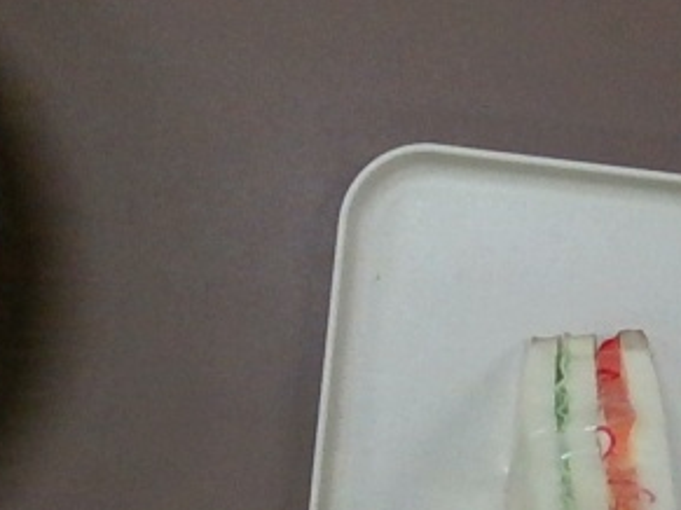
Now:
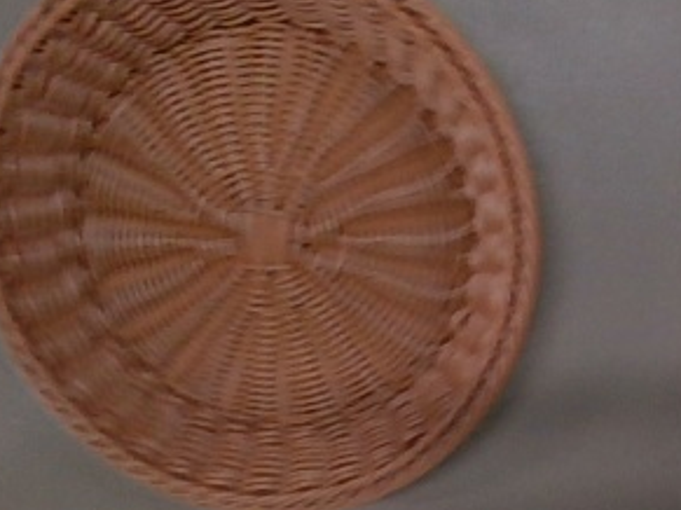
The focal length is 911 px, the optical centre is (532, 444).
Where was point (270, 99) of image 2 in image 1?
out of view
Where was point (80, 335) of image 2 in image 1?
out of view
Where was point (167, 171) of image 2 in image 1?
out of view
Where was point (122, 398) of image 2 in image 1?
out of view
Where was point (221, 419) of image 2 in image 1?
out of view
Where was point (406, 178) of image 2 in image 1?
out of view
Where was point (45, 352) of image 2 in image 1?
out of view
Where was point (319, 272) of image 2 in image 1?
out of view
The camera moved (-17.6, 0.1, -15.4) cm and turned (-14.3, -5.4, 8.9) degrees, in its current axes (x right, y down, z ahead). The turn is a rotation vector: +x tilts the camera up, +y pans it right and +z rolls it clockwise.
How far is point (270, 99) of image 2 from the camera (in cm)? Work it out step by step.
In image 1: out of view, so can't triangulate
Estimated depth: about 47.8 cm
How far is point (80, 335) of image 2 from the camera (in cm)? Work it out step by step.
In image 1: out of view, so can't triangulate
Estimated depth: about 50.4 cm
